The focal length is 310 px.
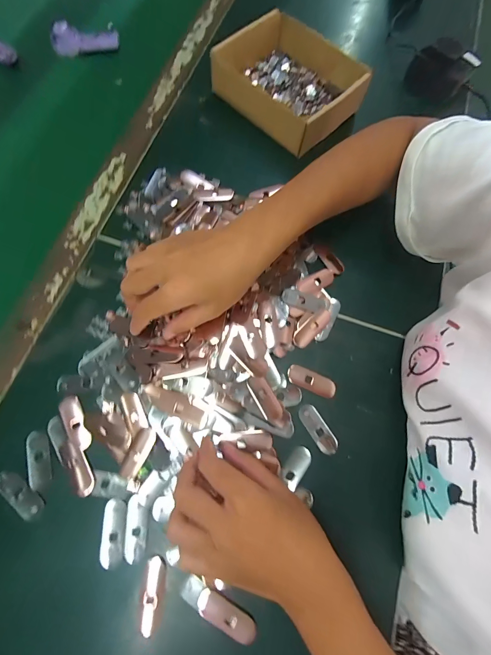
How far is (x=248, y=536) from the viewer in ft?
0.715

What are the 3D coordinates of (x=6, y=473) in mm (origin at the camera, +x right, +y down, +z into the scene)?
(-215, 132, 282)

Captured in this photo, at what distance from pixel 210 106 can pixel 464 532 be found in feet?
1.748

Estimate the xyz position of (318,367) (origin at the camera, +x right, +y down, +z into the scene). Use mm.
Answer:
(77, 42, 328)

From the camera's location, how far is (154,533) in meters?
0.272

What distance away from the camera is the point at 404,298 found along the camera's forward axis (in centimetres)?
40.4

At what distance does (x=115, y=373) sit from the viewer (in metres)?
0.309

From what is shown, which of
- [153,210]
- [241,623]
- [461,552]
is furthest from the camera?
[153,210]

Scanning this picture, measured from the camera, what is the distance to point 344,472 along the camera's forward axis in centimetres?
29.8

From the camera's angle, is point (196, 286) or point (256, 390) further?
point (256, 390)

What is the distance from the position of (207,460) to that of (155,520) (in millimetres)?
85

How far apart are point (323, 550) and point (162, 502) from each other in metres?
0.139

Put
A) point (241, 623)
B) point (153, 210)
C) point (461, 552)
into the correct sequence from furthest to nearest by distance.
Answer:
point (153, 210) → point (241, 623) → point (461, 552)

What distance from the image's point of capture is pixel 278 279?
348 millimetres

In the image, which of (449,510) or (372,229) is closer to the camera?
(449,510)

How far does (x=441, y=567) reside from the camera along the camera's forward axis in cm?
22.4

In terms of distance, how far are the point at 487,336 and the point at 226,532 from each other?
0.229 meters

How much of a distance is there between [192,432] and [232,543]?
0.100 meters

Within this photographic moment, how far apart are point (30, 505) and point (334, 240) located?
1.390ft

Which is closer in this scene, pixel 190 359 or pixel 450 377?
pixel 450 377

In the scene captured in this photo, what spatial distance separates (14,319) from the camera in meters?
0.335

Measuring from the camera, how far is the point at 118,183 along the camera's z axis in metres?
0.389

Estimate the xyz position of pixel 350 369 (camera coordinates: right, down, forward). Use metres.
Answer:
(0.111, 0.044, 0.330)
